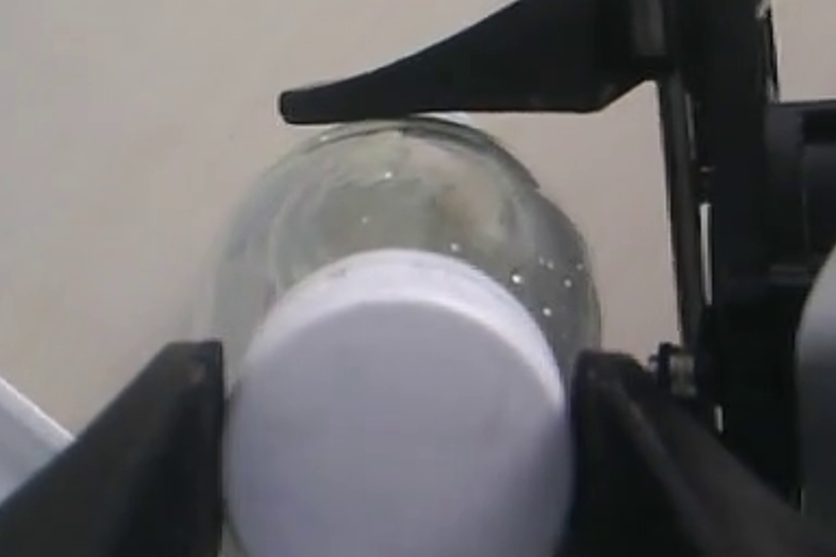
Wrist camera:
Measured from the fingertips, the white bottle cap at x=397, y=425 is 2 cm away.
